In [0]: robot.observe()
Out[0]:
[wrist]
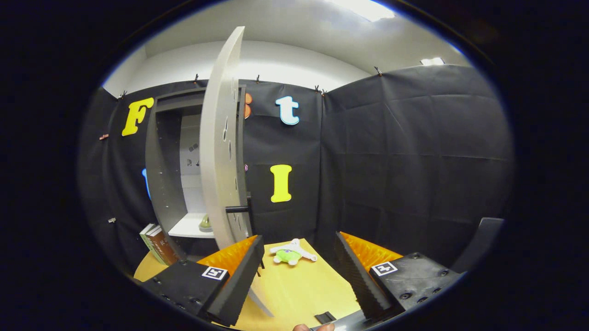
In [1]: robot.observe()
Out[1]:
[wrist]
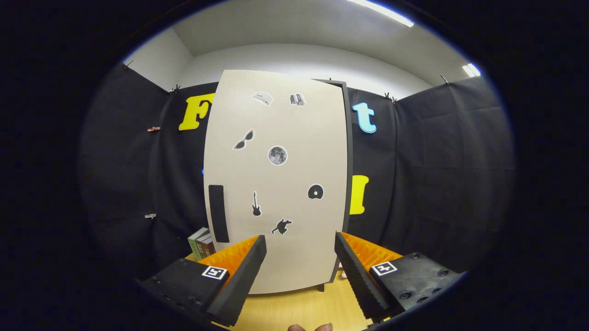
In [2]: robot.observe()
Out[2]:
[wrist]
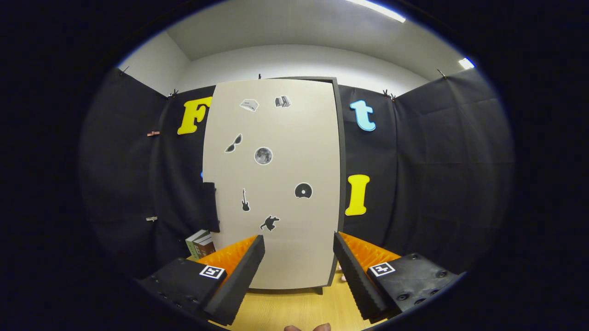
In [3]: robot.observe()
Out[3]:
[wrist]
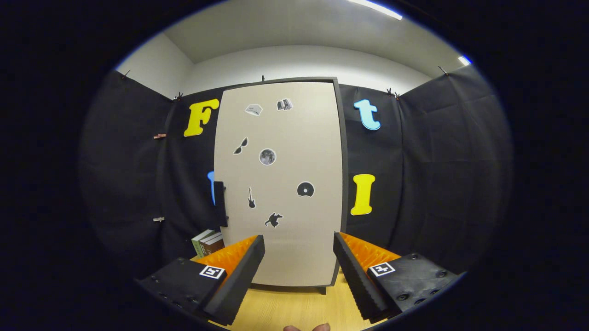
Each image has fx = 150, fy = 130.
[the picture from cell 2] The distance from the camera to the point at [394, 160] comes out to 1002 mm.
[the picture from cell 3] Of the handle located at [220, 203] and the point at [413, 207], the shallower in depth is the handle located at [220, 203].
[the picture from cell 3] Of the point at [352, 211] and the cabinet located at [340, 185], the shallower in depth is the cabinet located at [340, 185].
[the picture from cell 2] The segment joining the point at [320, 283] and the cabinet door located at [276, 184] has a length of 454 mm.
